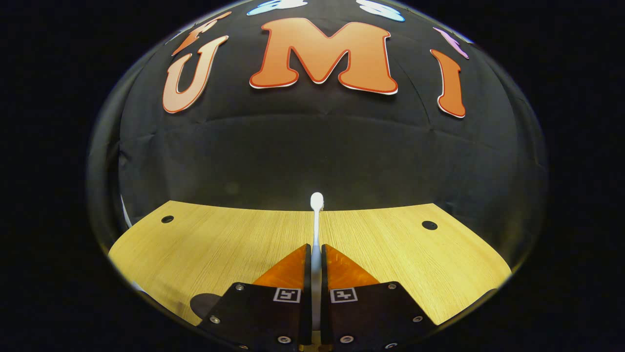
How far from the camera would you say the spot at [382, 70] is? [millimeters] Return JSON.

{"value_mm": 259}

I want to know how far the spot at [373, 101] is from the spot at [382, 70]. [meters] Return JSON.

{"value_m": 0.103}

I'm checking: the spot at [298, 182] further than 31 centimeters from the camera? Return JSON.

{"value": true}

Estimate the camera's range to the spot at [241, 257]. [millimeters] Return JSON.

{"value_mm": 255}

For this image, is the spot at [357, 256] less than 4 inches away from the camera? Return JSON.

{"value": false}

